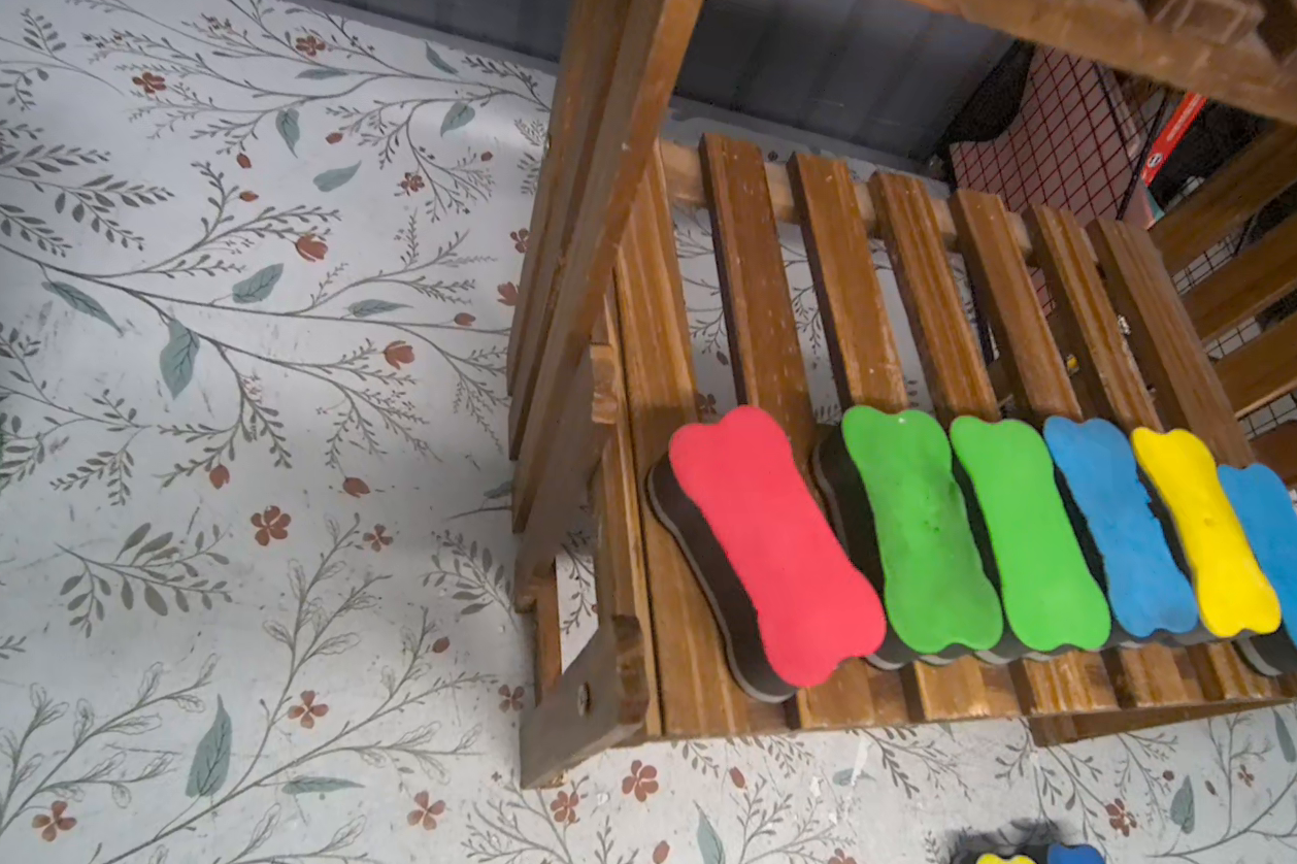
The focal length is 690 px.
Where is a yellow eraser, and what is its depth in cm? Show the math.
Position in the image: (1233, 591)
Opposite edges: (1168, 432), (1248, 630)
Span in pixels = √((1248 - 1168)² + (630 - 432)²) = 214 px
Actual span ≈ 6.6 cm
Distance from the camera = focal length × actual span / span in pixels = 690 × 6.6 / 214 = 21.3 cm
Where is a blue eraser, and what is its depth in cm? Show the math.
Position in the image: (1151, 596)
Opposite edges: (1081, 422), (1165, 630)
Span in pixels = √((1165 - 1081)² + (630 - 422)²) = 224 px
Actual span ≈ 6.6 cm
Distance from the camera = focal length × actual span / span in pixels = 690 × 6.6 / 224 = 20.3 cm
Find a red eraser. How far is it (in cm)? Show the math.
Position in the image: (821, 617)
Opposite edges: (719, 422), (840, 663)
Span in pixels = √((840 - 719)² + (663 - 422)²) = 270 px
Actual span ≈ 6.6 cm
Distance from the camera = focal length × actual span / span in pixels = 690 × 6.6 / 270 = 16.9 cm
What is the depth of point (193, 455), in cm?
31.0
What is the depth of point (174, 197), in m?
0.356
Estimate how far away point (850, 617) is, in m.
0.169
